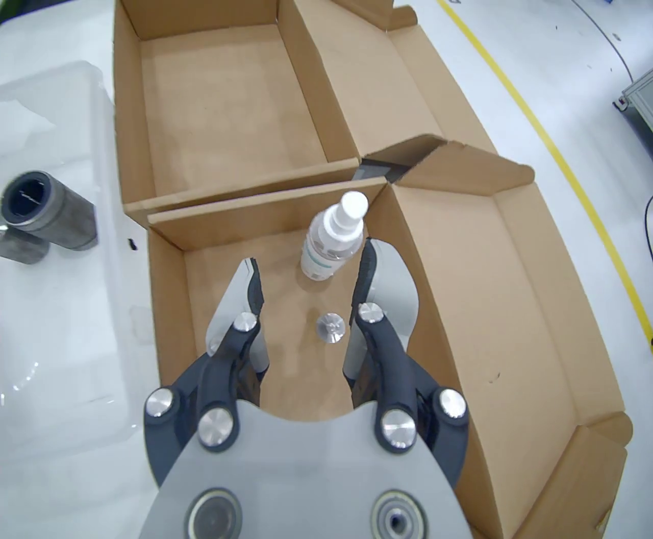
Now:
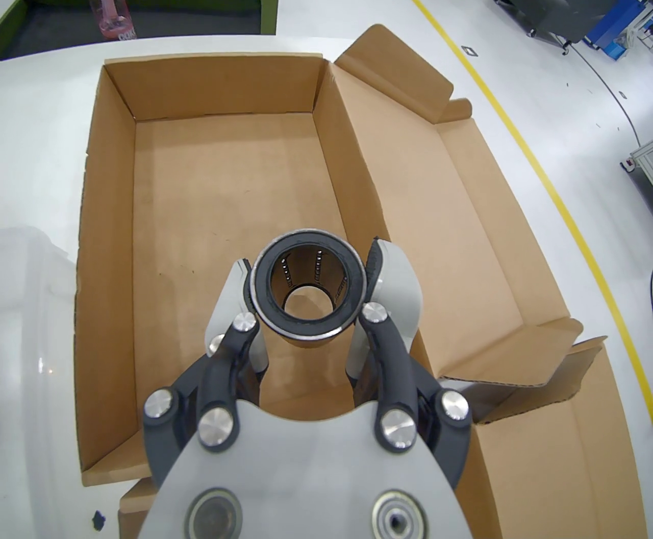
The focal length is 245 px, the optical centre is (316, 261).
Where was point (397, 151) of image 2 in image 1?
[341, 35]
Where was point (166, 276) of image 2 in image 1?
[171, 136]
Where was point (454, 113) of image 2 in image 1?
[401, 20]
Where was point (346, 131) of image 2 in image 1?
[298, 21]
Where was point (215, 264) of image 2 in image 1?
[206, 127]
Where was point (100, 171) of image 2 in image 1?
[121, 56]
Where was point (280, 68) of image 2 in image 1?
out of view
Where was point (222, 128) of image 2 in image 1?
[206, 39]
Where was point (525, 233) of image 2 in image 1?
[465, 109]
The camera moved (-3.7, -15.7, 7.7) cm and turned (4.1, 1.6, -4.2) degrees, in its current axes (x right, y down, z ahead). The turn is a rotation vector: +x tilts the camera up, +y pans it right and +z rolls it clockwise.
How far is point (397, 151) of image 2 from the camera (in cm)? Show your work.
Same point in image 1: (341, 35)
Lens distortion: too large to triangulate
Estimated depth ≈ 24.6 cm
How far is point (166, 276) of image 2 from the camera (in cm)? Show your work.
Same point in image 1: (171, 136)
Lens distortion: small
Corrected for the turn = (171, 136) rotated by (-4.1, -1.6, 4.2) degrees = (176, 145)
Shift in y = 145 − 276 = -131 px
Pixels from centre = 145 − 261 = -116 px
Depth = (focal length × move down − pixels from centre × move ahead) ÷ shift = (245 × (-15.7) − (-116) × 7.7) ÷ (-131) = (-3846.5 − (-893.2)) ÷ (-131) = -2953.3 ÷ (-131) = 22.5 cm
